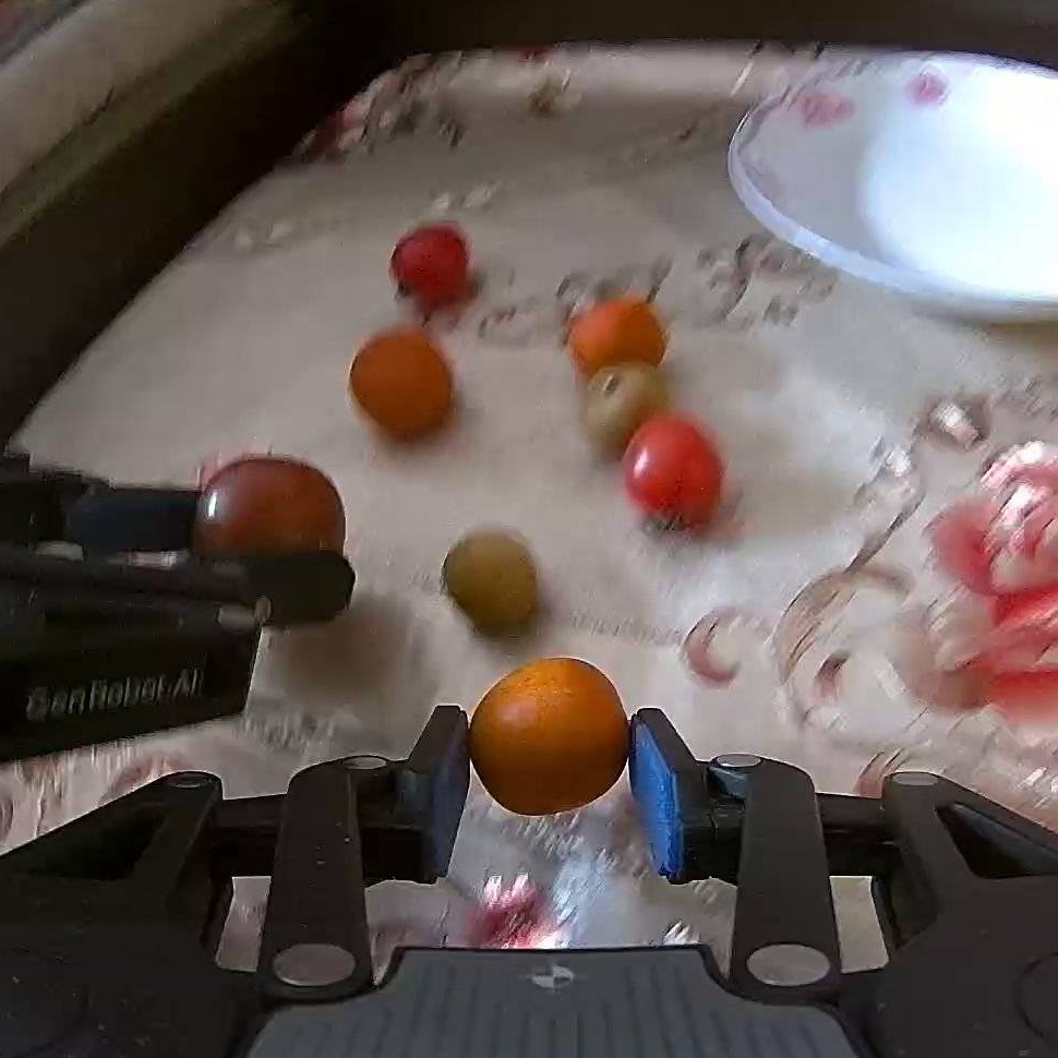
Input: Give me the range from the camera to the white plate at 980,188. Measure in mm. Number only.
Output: 276
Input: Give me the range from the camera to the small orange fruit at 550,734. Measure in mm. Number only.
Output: 134
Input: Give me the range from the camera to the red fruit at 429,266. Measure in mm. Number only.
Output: 296
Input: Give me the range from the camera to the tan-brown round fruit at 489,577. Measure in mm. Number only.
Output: 209
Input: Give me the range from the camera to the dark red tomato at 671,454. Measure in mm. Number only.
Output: 212
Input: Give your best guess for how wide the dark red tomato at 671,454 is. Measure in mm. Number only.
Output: 28
